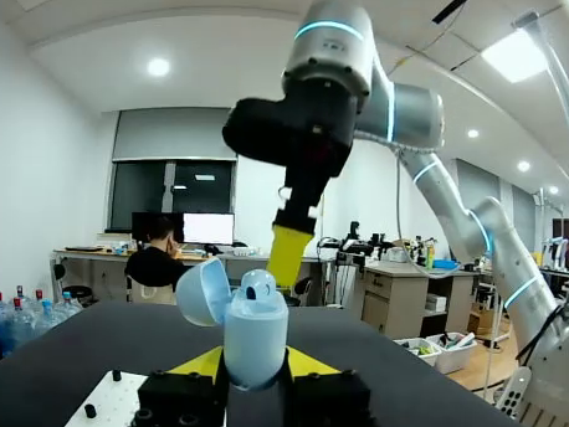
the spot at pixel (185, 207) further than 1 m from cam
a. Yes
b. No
a
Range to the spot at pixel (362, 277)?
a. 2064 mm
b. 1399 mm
a
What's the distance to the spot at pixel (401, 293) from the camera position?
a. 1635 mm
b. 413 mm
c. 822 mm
a
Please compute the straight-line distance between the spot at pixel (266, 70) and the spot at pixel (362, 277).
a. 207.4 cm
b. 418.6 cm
a
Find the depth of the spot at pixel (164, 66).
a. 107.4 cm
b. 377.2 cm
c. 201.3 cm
c
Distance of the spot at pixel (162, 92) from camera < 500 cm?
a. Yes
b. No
a
